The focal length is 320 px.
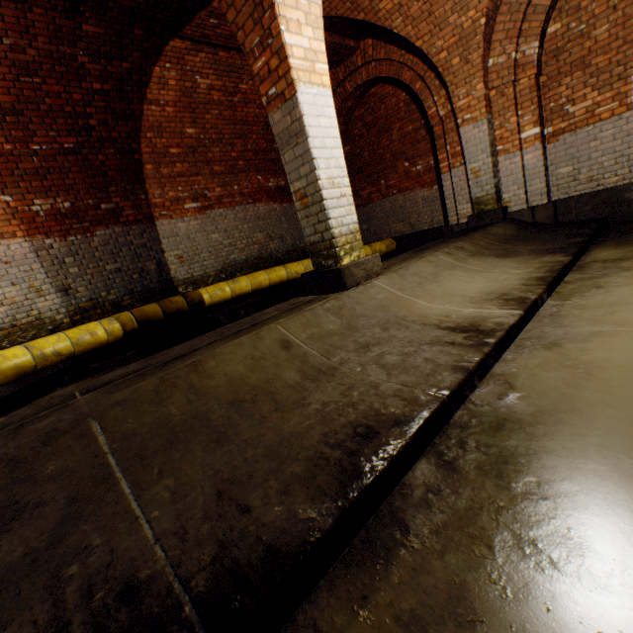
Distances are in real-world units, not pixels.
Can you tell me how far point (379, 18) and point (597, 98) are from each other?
150 inches

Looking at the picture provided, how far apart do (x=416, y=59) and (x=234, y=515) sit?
26.4ft

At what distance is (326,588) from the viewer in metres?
0.96

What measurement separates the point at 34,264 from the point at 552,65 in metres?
9.33

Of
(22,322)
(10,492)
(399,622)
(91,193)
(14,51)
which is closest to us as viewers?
(399,622)

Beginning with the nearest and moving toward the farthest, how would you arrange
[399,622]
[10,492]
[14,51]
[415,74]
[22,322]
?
[399,622] → [10,492] → [14,51] → [22,322] → [415,74]

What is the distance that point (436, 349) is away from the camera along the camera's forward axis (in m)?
2.05

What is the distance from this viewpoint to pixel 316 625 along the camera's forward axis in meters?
0.88

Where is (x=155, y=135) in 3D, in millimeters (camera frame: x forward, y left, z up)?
(6309, 3204, 3618)

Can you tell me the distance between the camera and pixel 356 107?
825 centimetres

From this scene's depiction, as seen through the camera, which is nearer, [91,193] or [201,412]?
[201,412]

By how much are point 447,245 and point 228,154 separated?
5.77 metres

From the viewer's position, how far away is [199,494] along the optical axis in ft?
4.16

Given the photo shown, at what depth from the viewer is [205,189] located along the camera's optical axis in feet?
24.0

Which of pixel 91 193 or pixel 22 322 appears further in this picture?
pixel 91 193

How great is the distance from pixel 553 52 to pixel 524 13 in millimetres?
785

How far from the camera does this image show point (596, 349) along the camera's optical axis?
5.95 ft

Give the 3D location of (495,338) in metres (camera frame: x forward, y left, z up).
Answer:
(2.02, -1.14, -0.14)

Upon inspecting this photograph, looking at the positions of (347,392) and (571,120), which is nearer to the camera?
(347,392)

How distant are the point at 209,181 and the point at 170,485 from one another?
7.38 m

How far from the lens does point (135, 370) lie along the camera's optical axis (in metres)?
2.24

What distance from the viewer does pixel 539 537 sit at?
0.94m

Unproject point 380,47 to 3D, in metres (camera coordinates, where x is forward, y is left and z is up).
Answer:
(6.66, -1.34, 5.65)
